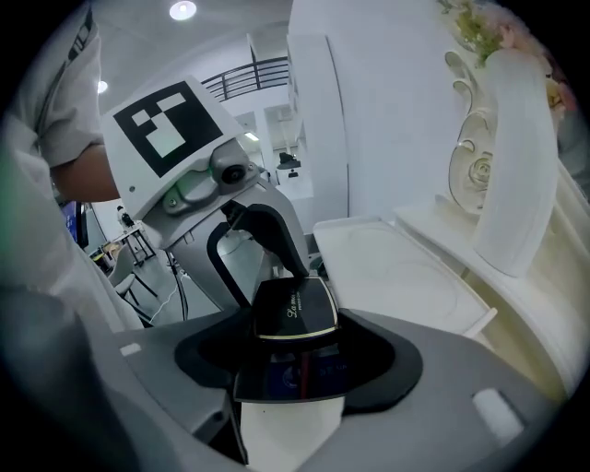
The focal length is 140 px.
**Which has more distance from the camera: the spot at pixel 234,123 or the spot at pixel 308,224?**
the spot at pixel 308,224

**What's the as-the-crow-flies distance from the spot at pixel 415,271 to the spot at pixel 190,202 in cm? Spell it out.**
twenty-two centimetres

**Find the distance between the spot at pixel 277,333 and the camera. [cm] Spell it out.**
eight centimetres

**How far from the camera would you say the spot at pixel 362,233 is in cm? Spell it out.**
twenty-two centimetres

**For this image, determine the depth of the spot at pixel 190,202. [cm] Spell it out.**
eight centimetres

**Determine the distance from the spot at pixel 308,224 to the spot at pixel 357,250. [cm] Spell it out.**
eighty-four centimetres

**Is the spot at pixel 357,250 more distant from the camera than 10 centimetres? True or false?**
true

